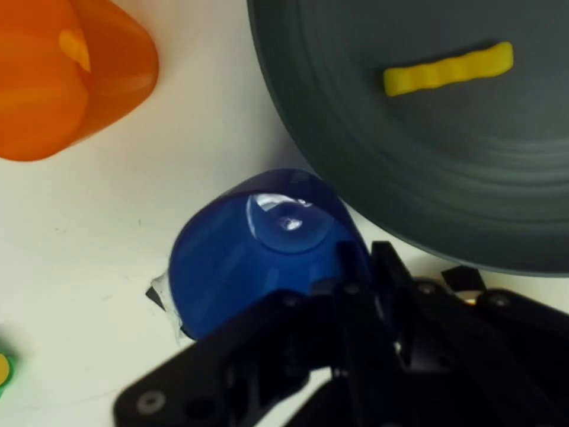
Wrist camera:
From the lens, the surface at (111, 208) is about 10.6 in away.
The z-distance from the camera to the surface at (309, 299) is 5.0 in.
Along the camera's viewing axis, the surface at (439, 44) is 8.0 in out.
